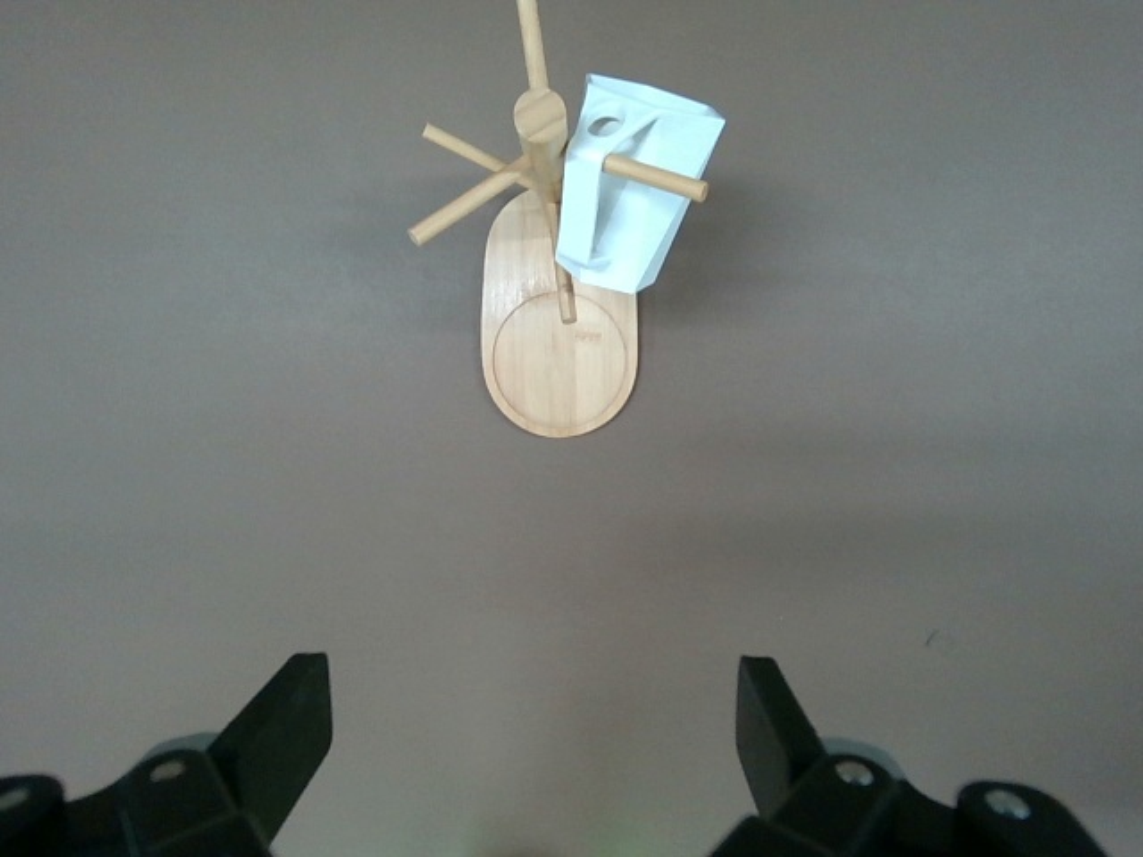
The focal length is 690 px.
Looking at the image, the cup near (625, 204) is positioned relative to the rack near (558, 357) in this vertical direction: up.
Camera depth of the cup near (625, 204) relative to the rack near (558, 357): closer.
